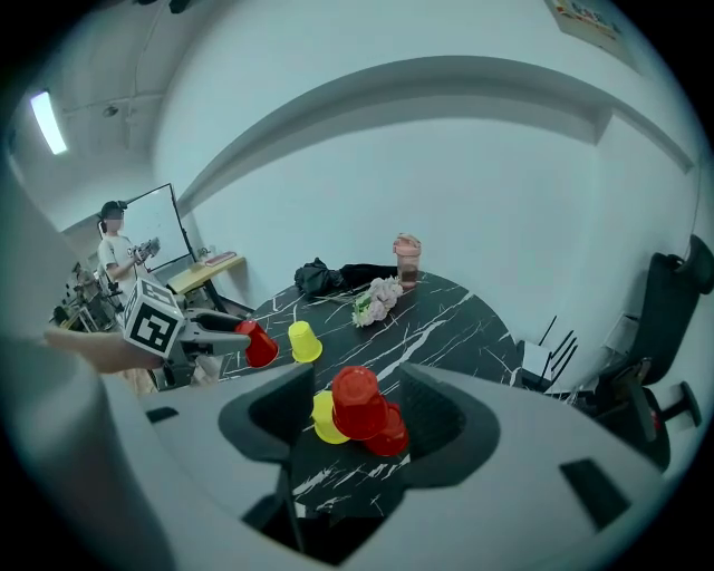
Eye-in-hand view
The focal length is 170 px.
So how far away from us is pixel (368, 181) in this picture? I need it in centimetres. 64.2
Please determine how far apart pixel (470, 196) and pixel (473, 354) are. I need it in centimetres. 53.7
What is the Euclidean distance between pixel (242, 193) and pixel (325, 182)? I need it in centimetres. 73.0
